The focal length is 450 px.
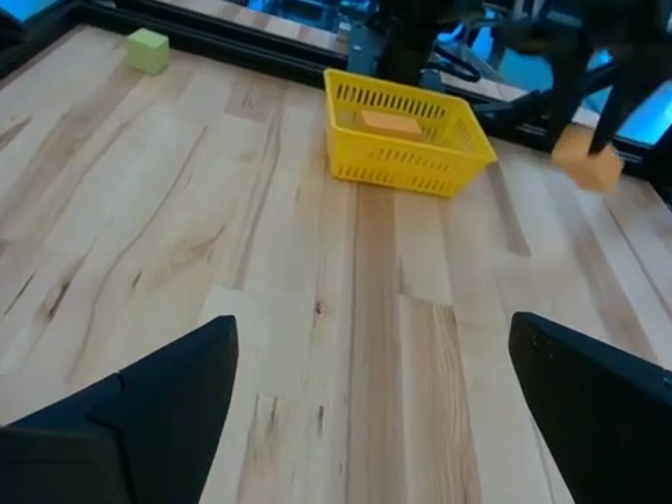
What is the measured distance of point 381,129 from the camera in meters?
0.442

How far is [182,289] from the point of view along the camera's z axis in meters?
0.288

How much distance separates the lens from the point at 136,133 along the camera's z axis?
38.5cm

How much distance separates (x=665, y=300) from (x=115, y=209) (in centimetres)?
47.9

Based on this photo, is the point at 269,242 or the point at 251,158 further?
the point at 251,158

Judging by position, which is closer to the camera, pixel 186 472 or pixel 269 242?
pixel 186 472

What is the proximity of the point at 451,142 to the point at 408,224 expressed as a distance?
128 mm

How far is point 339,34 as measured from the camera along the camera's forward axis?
64.9 centimetres

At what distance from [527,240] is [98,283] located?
0.362 m

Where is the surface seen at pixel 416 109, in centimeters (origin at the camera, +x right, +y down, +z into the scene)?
(8.4, -14.9, 47.9)

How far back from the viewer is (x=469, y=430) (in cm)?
27.1

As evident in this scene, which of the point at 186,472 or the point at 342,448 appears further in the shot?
the point at 342,448

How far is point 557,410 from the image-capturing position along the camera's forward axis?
0.287 feet

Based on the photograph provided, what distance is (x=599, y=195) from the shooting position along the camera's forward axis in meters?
0.532

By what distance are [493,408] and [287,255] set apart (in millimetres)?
172

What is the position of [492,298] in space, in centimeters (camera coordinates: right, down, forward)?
(12.3, 3.7, 35.8)

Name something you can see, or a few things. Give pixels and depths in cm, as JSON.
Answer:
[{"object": "orange block", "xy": [597, 165], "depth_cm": 37.8}, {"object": "yellow bin", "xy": [409, 147], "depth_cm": 38.9}]

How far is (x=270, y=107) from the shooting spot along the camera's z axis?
473mm
